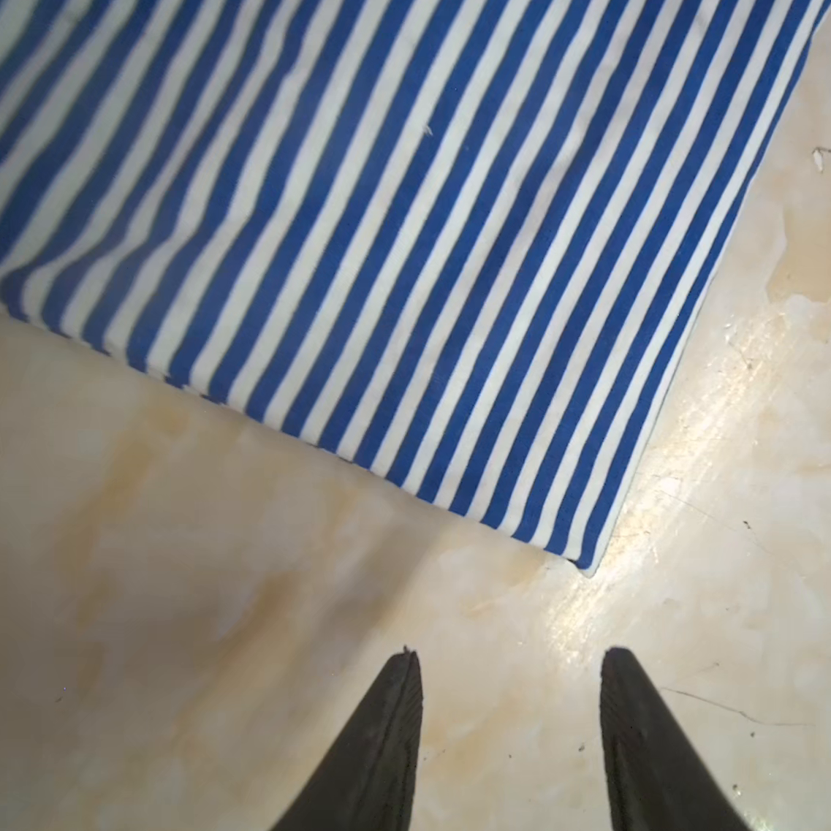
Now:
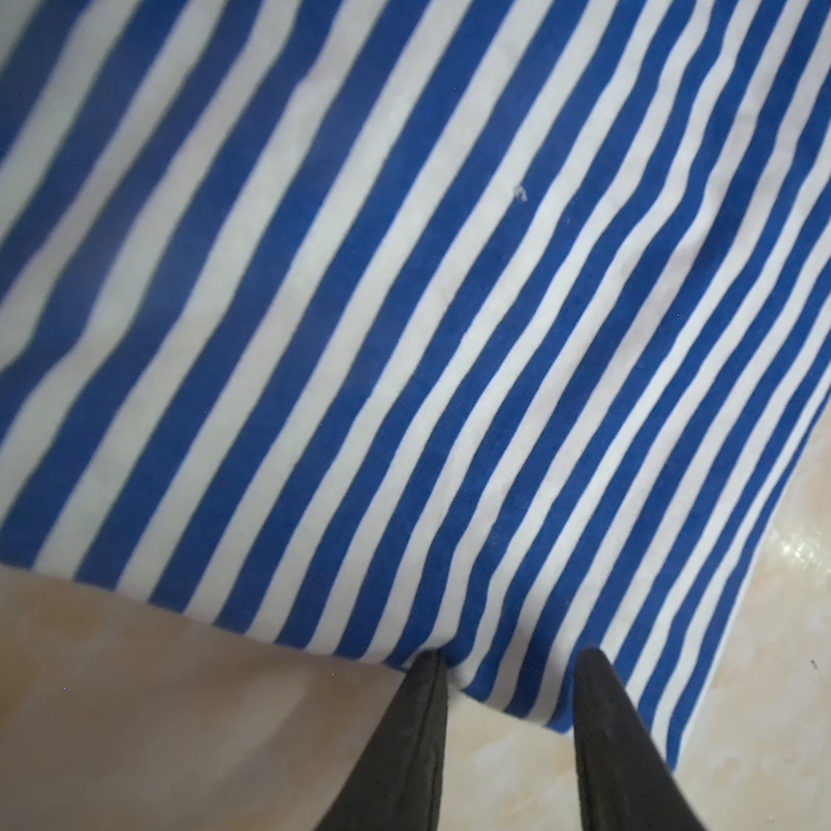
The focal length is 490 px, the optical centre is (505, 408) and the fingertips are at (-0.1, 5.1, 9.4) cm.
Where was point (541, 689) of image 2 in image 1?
[476, 495]
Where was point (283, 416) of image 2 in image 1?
[282, 280]
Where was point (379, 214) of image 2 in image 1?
[337, 150]
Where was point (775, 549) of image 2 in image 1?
[695, 418]
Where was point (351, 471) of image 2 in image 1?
[330, 322]
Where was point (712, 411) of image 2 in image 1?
[600, 284]
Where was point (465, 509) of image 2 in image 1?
[413, 356]
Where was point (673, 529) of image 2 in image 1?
[575, 375]
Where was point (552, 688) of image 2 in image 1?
[484, 495]
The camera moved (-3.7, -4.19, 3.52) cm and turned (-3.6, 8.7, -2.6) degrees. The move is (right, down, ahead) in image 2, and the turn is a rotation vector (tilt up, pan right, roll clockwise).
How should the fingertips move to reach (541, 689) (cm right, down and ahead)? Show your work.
In image 1: (476, 495)
Lens distortion: small
With the camera's turn undone = (476, 495) rotated by (3.6, -8.7, 2.6) degrees = (397, 462)
Shift in y = 462 - 689 = -227 px
Pixels from centre = 462 - 408 = 54 px
Depth = (focal length * move down - pixels from centre * move ahead) / shift = (490 * (-4.19) - 54 * 3.52) / (-227) = (-2053.1 - 190.08) / (-227) = -2243.18 / (-227) = 9.9 cm
Right of the camera: about 0.7 cm
Down from the camera: about 5.3 cm
From the fingertips = (right, down, depth) - fingertips = (0.7, 5.3, 9.9) - (-0.1, 5.1, 9.4) = (0.8, 0.2, 0.5) cm
Would closing now pinch that exact spot? yes
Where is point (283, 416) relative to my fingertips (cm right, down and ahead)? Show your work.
In image 1: (282, 280)
Lens distortion: small
With the camera's turn undone = (282, 280) rotated by (3.6, -8.7, 2.6) degrees = (187, 221)
Shift in y = 221 - 416 = -195 px
Pixels from centre = 221 - 408 = -187 px
Depth = (focal length * move down - pixels from centre * move ahead) / shift = (490 * (-4.19) - (-187) * 3.52) / (-195) = (-2053.1 - (-658.24)) / (-195) = -1394.86 / (-195) = 7.2 cm
Right of the camera = (x - centre x) * depth / focal length = (283 - 505) * 7.2 / 490 = -3.3 cm
Down from the camera = (y - centre y) * depth / focal length = (416 - 408) * 7.2 / 490 = 0.1 cm
From the fingertips = (right, down, depth) - fingertips = (-3.3, 0.1, 7.2) - (-0.1, 5.1, 9.4) = (-3.2, -5.0, -2.2) cm
Would closing now pinch that exact spot? no
